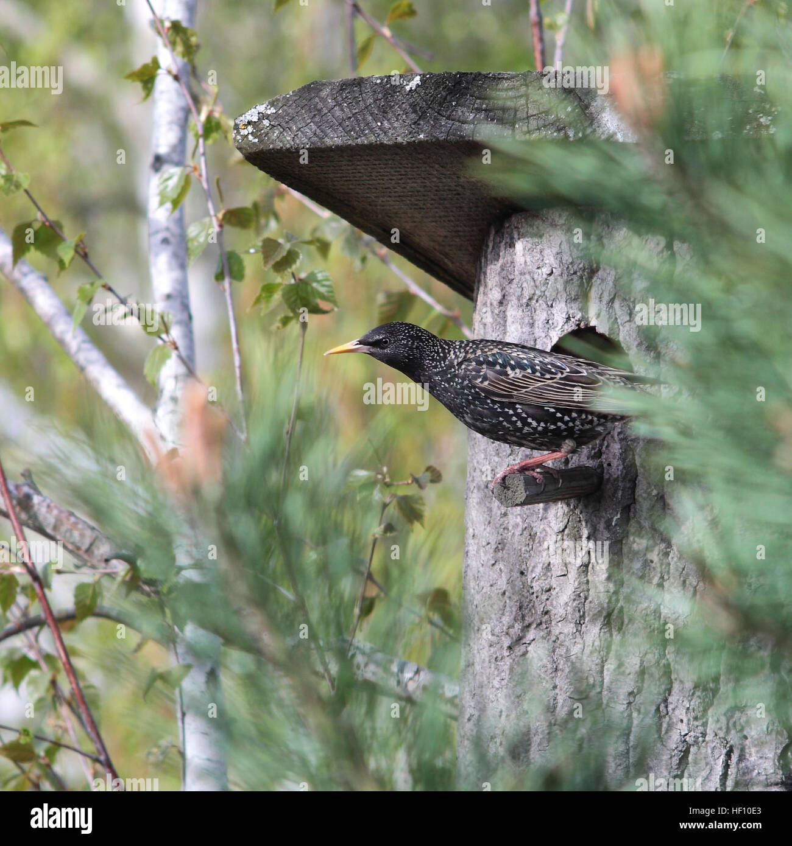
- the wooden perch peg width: 2.0 centimetres.
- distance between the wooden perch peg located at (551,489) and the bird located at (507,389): 8.8 centimetres.
